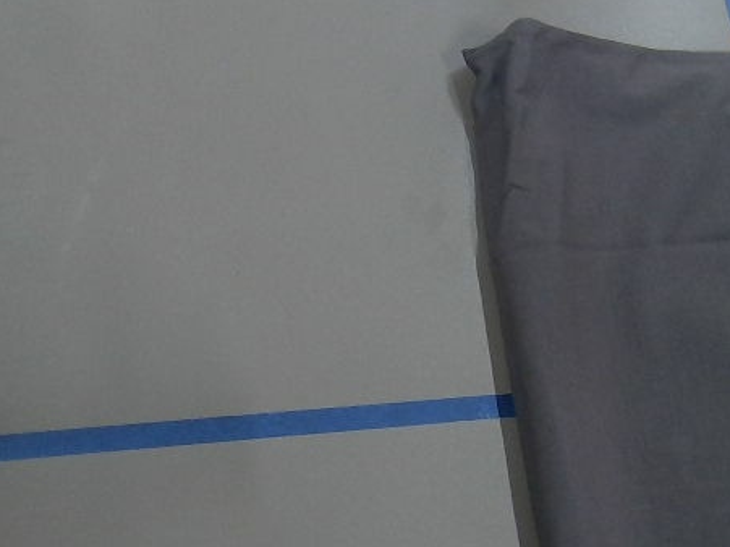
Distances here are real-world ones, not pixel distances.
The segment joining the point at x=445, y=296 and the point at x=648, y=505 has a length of 12.0 cm.
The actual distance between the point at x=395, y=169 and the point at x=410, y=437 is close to 12.1 cm.
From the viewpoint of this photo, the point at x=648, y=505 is 30.1 cm away.
